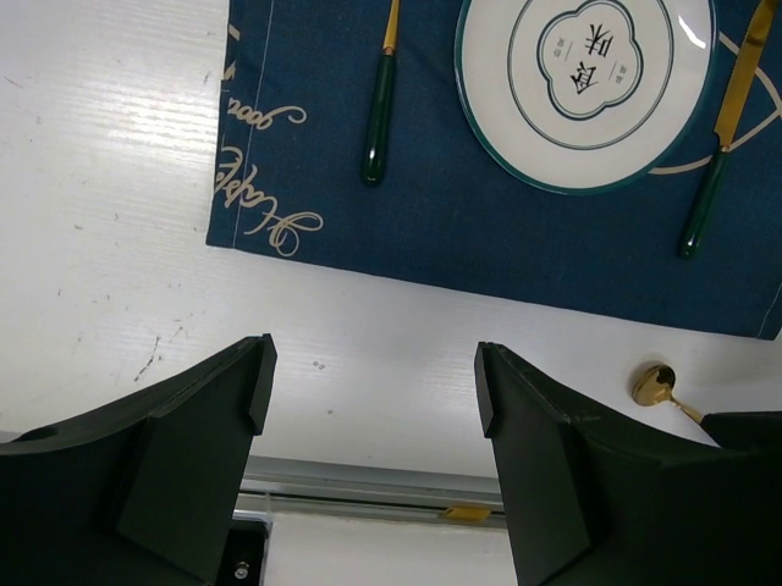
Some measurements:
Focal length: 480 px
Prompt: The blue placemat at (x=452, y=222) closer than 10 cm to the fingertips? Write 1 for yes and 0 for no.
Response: 0

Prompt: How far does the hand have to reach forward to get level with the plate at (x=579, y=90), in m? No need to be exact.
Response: ~0.24 m.

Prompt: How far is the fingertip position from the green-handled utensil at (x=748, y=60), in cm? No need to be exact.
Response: ~37 cm.

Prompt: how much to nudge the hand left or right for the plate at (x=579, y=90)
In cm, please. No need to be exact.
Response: Right 13 cm.

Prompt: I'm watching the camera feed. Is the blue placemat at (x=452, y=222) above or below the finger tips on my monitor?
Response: Above.

